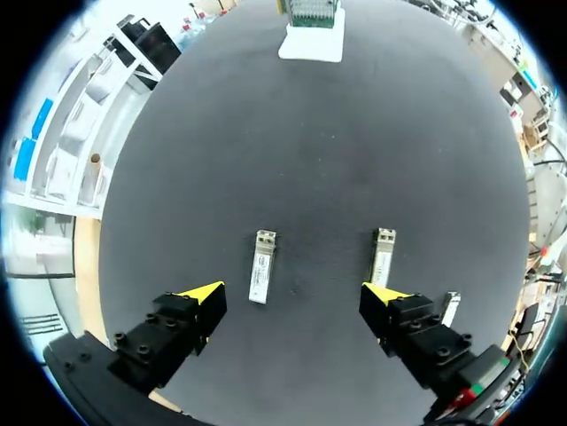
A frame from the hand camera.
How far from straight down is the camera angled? Around 13°.
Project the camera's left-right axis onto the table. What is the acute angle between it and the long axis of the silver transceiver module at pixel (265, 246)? Around 81°.
